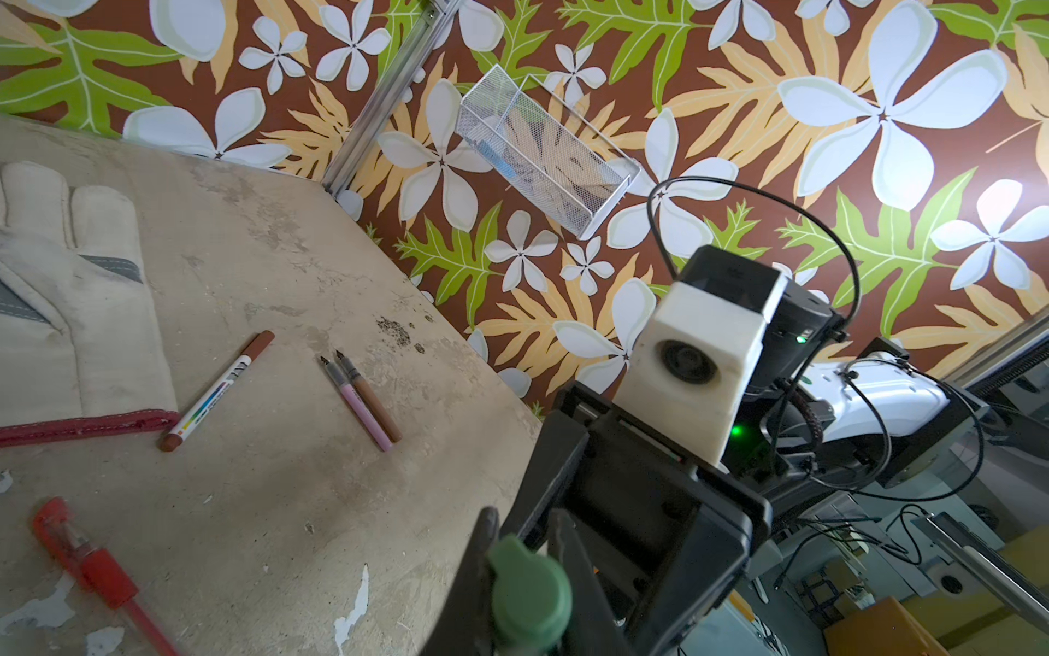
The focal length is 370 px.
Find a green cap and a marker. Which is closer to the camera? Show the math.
Green cap: at (530, 589), depth ~ 6.4 cm
Marker: at (191, 420), depth ~ 26.5 cm
Depths: 6.4 < 26.5
Closer to the camera: green cap
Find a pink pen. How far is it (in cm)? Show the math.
Pixel: (336, 374)
Edges: (325, 358), (389, 450)
Span in the image = sqrt((389 - 325)**2 + (450 - 358)**2) = 112 px
Actual span ~ 11.8 cm
Depth = focal length * actual span / span in the image = 370 * 11.8 / 112 = 39.0 cm
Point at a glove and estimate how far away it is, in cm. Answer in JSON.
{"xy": [85, 376], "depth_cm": 23.7}
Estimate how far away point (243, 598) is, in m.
0.229
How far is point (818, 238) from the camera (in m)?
0.580
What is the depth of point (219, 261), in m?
0.397
